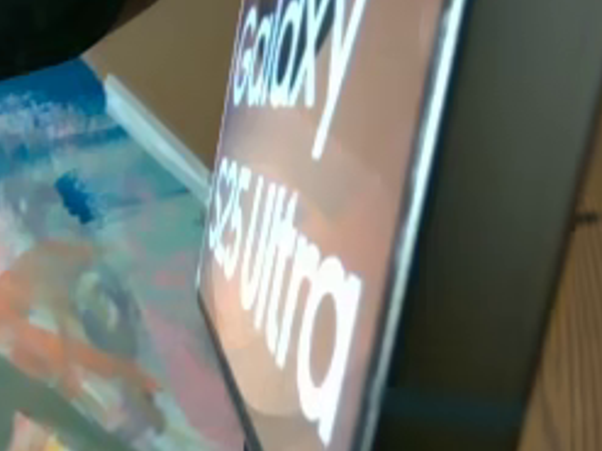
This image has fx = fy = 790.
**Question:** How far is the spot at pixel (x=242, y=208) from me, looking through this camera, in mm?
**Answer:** about 81 mm

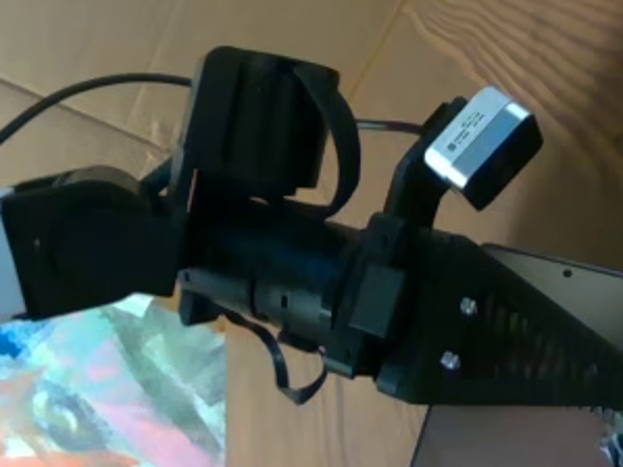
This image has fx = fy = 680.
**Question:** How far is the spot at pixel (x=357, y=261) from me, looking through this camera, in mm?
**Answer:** about 265 mm

